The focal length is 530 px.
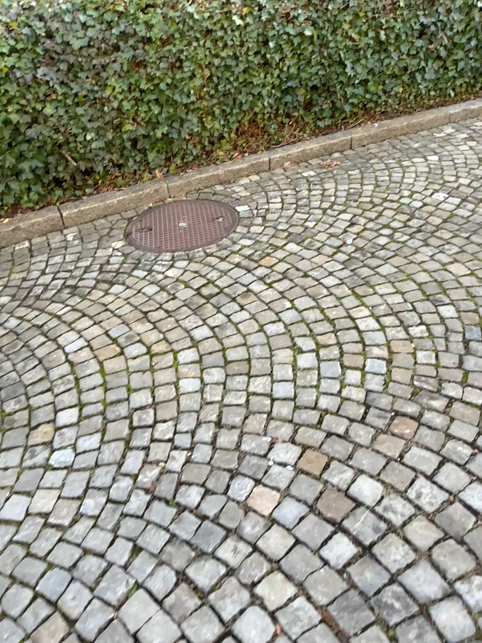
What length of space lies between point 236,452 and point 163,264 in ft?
4.84

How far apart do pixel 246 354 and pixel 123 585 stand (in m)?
1.07

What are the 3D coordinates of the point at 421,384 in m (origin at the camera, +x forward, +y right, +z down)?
(2.12, 0.72, 0.28)

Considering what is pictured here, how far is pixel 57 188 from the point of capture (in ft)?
12.3

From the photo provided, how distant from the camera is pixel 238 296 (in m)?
2.73

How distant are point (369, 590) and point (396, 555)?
14 cm

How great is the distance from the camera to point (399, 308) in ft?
8.36

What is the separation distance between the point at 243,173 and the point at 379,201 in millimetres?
1078

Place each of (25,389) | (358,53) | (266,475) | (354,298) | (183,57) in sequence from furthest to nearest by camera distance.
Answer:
(358,53) > (183,57) > (354,298) > (25,389) > (266,475)

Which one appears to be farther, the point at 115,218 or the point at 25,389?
the point at 115,218

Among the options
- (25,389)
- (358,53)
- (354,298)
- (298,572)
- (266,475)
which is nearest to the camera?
(298,572)

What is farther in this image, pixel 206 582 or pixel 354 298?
pixel 354 298

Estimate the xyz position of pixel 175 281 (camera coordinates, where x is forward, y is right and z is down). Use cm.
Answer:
(291, -35, -18)

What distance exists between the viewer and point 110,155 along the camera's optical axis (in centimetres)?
377

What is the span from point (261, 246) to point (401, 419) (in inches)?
59.5

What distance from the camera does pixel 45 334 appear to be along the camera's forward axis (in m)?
2.65

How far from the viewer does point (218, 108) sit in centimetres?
392

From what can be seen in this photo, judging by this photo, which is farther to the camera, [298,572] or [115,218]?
[115,218]

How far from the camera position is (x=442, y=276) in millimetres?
2758

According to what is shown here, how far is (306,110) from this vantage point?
4.24 metres

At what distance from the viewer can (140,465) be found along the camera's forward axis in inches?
75.0

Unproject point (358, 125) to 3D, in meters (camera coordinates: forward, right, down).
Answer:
(4.51, 1.01, -1.60)

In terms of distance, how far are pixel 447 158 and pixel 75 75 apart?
2.67 m
